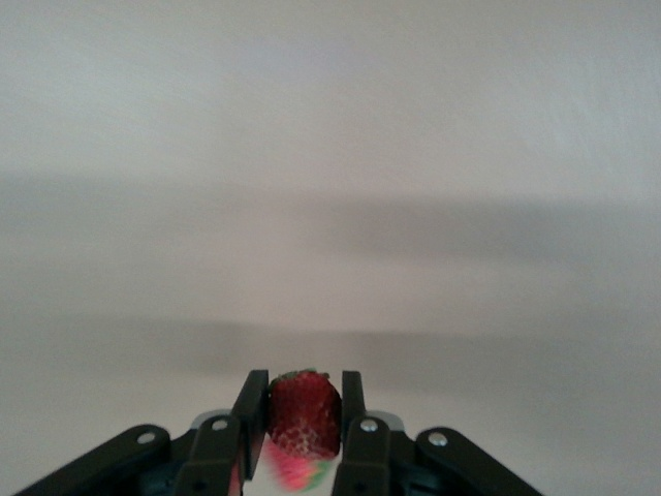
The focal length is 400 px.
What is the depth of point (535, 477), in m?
0.253
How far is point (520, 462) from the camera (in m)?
0.250
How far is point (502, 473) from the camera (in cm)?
9.6
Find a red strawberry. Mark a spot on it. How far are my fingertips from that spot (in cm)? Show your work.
Where the fingertips would meet: at (306, 395), depth: about 16.4 cm
Red strawberry: at (304, 400), depth: about 14.3 cm
Ahead = object depth - fingertip depth = 14.3 - 16.4 = -2.1 cm
Right of the fingertips: about 0.0 cm
Down from the fingertips: about -0.6 cm
Total distance = sqrt(ahead^2 + right^2 + down^2) = sqrt((-2.1)^2 + 0.0^2 + (-0.6)^2) = 2.2 cm
